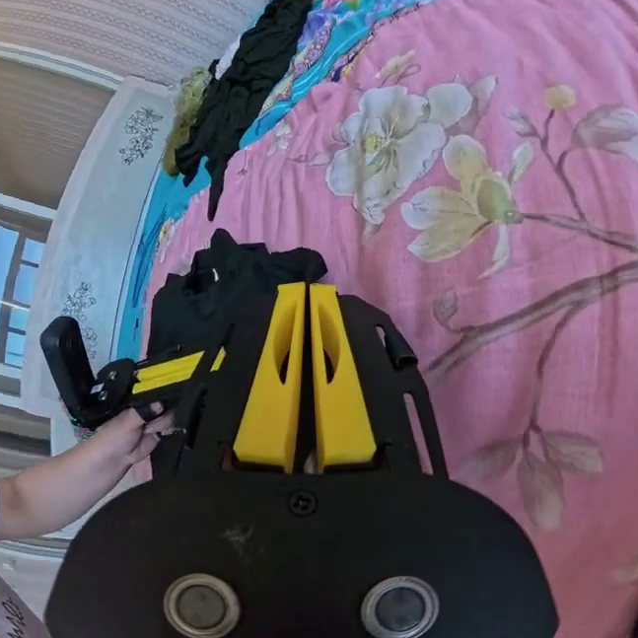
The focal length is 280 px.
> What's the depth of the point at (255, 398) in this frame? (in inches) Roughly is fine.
about 3 inches
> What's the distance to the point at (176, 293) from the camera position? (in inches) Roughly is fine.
about 16 inches
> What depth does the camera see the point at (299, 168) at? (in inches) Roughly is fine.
about 9 inches
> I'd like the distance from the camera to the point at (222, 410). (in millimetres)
about 69 millimetres
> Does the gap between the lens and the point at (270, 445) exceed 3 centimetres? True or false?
true
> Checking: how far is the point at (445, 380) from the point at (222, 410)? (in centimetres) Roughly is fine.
about 10 centimetres
